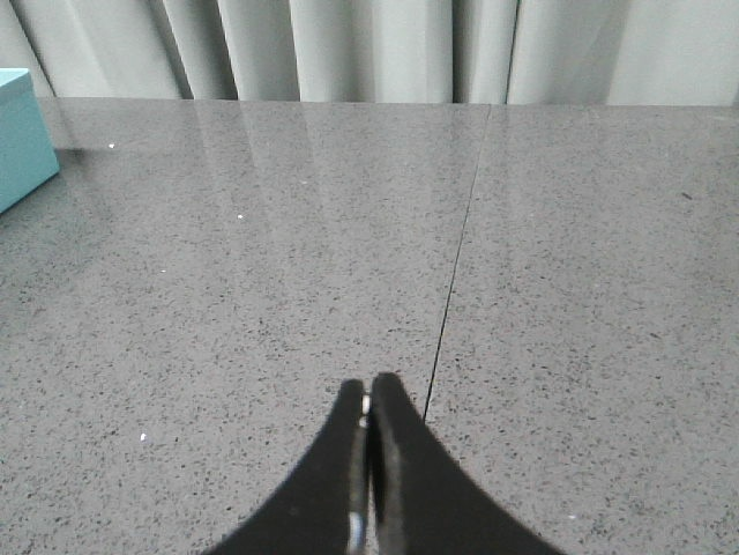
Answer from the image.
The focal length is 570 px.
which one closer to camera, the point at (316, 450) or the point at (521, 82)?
the point at (316, 450)

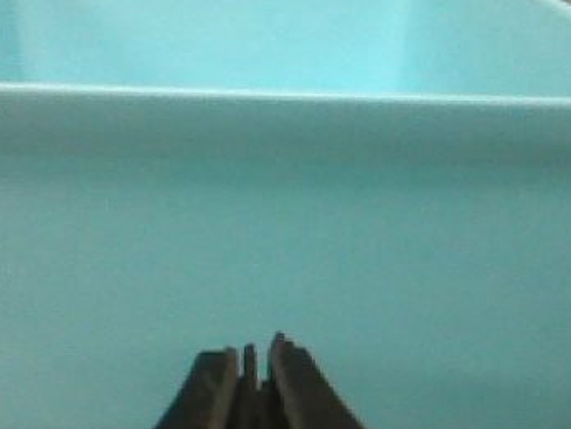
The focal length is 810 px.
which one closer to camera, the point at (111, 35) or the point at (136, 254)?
the point at (136, 254)

